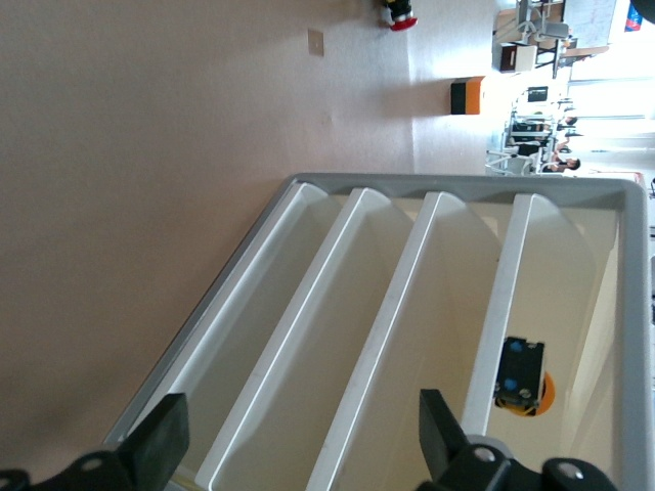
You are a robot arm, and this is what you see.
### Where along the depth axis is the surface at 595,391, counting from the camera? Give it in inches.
9 in

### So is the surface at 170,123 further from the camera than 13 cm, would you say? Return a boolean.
true

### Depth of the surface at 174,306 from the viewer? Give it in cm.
29 cm

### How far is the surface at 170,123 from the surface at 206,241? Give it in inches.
4 in

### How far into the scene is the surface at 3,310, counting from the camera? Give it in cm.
20 cm

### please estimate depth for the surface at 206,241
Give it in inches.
12 in

